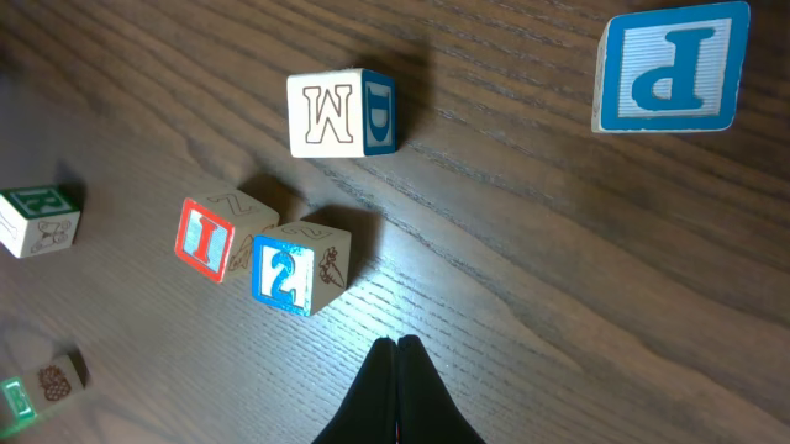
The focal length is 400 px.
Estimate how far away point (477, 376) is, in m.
0.169
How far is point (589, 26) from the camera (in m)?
0.130
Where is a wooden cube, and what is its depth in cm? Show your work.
Position in the image: (303, 250)
Opposite edges: (253, 263), (347, 272)
Span in pixels = √((347 − 253)² + (272 − 263)²) = 94 px
Physical span ≈ 3.9 cm
Distance = focal length × physical span ÷ span in pixels = 400 × 3.9 ÷ 94 = 16.6 cm
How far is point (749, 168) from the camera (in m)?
0.121
